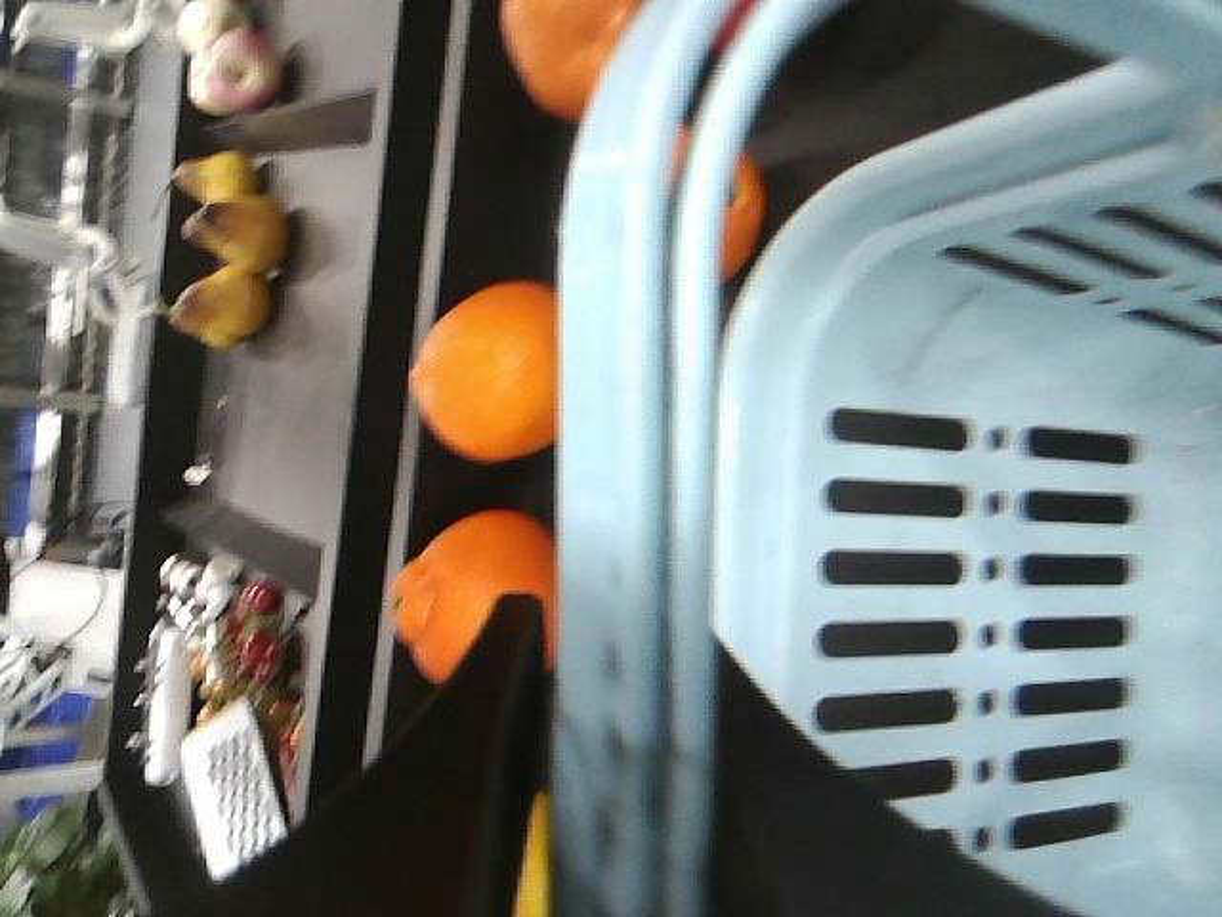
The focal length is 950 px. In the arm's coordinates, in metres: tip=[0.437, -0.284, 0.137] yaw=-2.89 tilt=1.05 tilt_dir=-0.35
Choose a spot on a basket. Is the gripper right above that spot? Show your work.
Basket: at (930, 486)
Spot straight below the gripper: (591, 655)
Offset right in the image ≈ -0.038 m (measured parallel to the ground, though from here the point appears right of the landing spot)
Offset up in the image ≈ 0.029 m
Image right, in the arm's axes = (cos(yaw), sin(yaw)) = (cos(-2.89), sin(-2.89)) = (-0.969, -0.249)
Image up, in the arm's axes = (-sin(yaw), cos(yaw)) = (0.249, -0.969)
Move = offset right × image right + offset up × image up = -0.038 × (-0.969, -0.249) + 0.029 × (0.249, -0.969) = (0.044, -0.019) m
New position = tip + move = (0.437, -0.284) + (0.044, -0.019) = (0.481, -0.303) m
Length of the move = √(0.044² + (-0.019)²) = 0.048 m
Lined up (within 0.02 m)? 0.048 ≥ 0.02, so no
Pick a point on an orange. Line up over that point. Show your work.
Orange: at (482, 381)
Spot straight below the gripper: (591, 655)
Offset right in the image ≈ -0.305 m
Offset up in the image ≈ 0.096 m
Image right, in the arm's axes = (cos(yaw), sin(yaw)) = (cos(-2.89), sin(-2.89)) = (-0.969, -0.249)
Image up, in the arm's axes = (-sin(yaw), cos(yaw)) = (0.249, -0.969)
Move = offset right × image right + offset up × image up = -0.305 × (-0.969, -0.249) + 0.096 × (0.249, -0.969) = (0.319, -0.017) m
New position = tip + move = (0.437, -0.284) + (0.319, -0.017) = (0.756, -0.301) m
Length of the move = √(0.319² + (-0.017)²) = 0.319 m
Lined up to begin with (within 0.02 m)? 0.319 ≥ 0.02, so no
